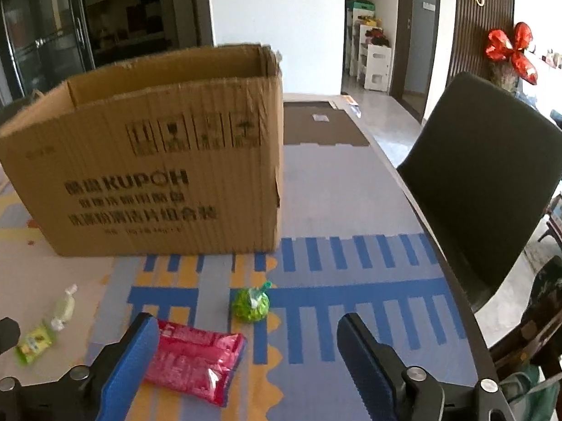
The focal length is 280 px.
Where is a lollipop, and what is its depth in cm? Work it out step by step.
Pixel: (251, 305)
Opposite edges: (231, 311), (269, 299)
Apparent size = √((269 - 231)² + (311 - 299)²) = 40 px
Real size ≈ 2.8 cm
Distance from the camera = focal length · real size / apparent size = 280 · 2.8 / 40 = 19.6 cm
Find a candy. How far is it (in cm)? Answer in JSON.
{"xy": [63, 307], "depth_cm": 20.8}
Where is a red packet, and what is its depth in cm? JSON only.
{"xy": [197, 361], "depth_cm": 16.4}
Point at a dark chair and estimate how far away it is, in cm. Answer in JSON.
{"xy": [486, 192], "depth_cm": 41.2}
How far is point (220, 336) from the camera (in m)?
0.18
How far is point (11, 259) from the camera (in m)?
0.26
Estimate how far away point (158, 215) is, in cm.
20.6
